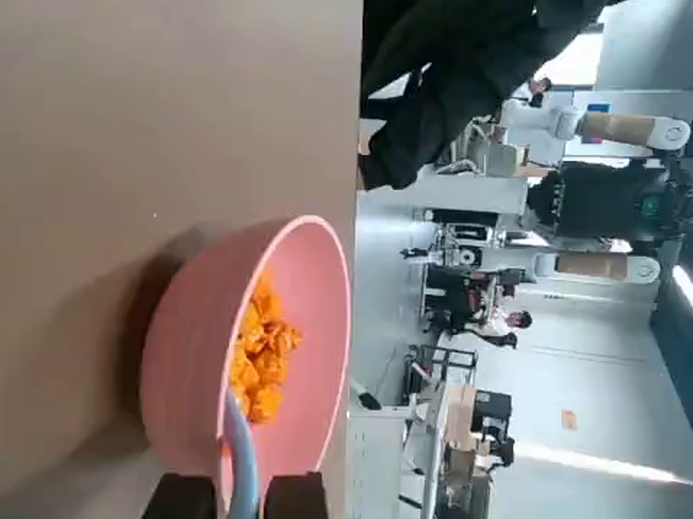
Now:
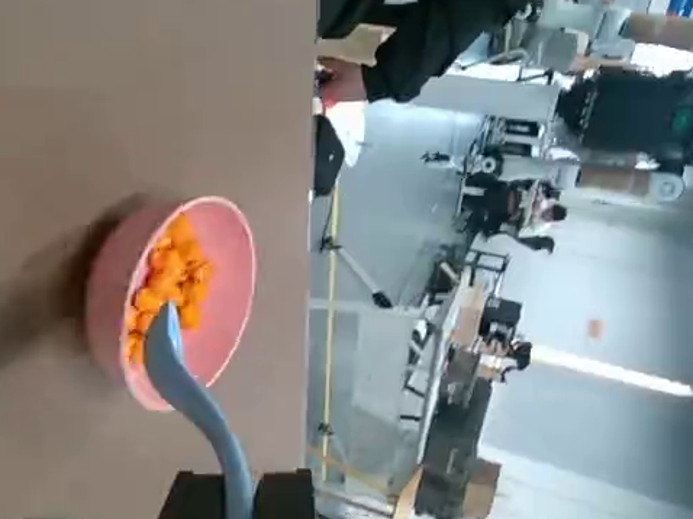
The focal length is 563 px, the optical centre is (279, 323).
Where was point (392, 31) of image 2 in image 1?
[382, 123]
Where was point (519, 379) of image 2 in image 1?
[506, 476]
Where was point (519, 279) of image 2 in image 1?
[489, 375]
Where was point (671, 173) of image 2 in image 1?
[646, 256]
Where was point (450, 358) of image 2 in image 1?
[447, 458]
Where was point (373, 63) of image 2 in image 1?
[367, 152]
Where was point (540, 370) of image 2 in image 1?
[525, 466]
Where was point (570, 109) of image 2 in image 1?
[541, 201]
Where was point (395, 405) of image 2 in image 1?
[391, 513]
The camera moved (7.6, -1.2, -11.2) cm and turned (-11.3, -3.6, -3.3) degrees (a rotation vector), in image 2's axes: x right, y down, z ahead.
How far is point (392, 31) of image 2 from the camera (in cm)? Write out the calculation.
Match in image 1: (382, 123)
Lens distortion: small
Corrected for the turn = (382, 123) rotated by (11.3, 3.6, 3.3) degrees = (447, -9)
Parallax in x = 447 − 392 = 55 px
Pixels from centre = 447 − 279 = 168 px
Depth = (focal length × move right − pixels from centre × move ahead) / parallax = (563 × 7.6 − 168 × (-11.2)) / 55 = (4278.8 − (-1881.6)) / 55 = 6160.4 / 55 = 112.0 cm
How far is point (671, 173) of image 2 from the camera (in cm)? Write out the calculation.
Match in image 1: (646, 256)
Lens distortion: small
Corrected for the turn = (646, 256) rotated by (11.3, 3.6, 3.3) degrees = (723, 158)
Parallax in x = 723 − 671 = 52 px
Pixels from centre = 723 − 279 = 444 px
Depth = (focal length × move right − pixels from centre × move ahead) / parallax = (563 × 7.6 − 444 × (-11.2)) / 52 = (4278.8 − (-4972.8)) / 52 = 9251.6 / 52 = 177.9 cm
